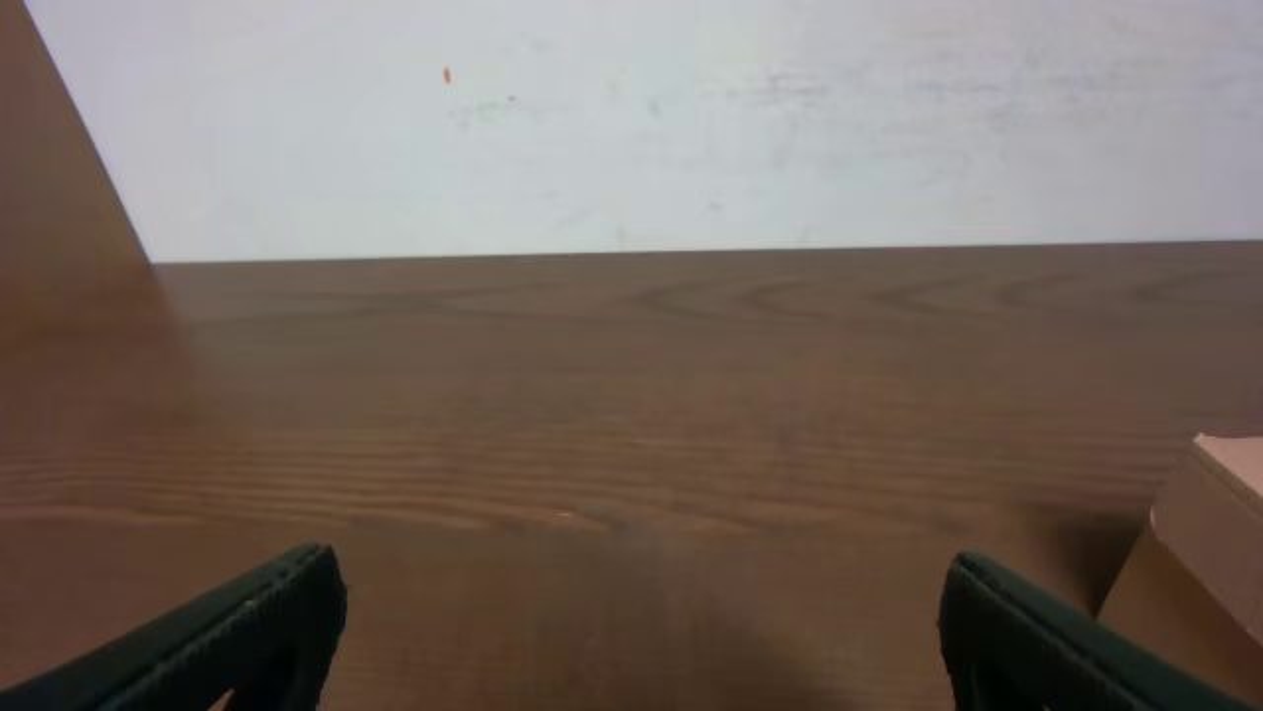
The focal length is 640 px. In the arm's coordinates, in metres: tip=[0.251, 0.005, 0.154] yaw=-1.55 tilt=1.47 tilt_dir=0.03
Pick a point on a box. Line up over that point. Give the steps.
Box: at (1181, 609)
Going straight down, the gripper lands: below the picture
Gap right in the picture: about 0.186 m
Gap up in the picture: about 0.081 m
Picture right, in the arm's axes = (cos(yaw), sin(yaw)) = (cos(-1.55), sin(-1.55)) = (0.021, -1.000)
Picture up, in the arm's axes = (-sin(yaw), cos(yaw)) = (1.000, 0.021)
Move = gap right * picture right + gap up * picture up = 0.186 * (0.021, -1.000) + 0.081 * (1.000, 0.021) = (0.085, -0.184) m
New position = tip + move = (0.251, 0.005) + (0.085, -0.184) = (0.336, -0.179) m
Distance to move = sqrt(0.085^2 + (-0.184)^2) = 0.203 m
Lined up to begin with (within 0.02 m)? 0.203 >= 0.02, so no
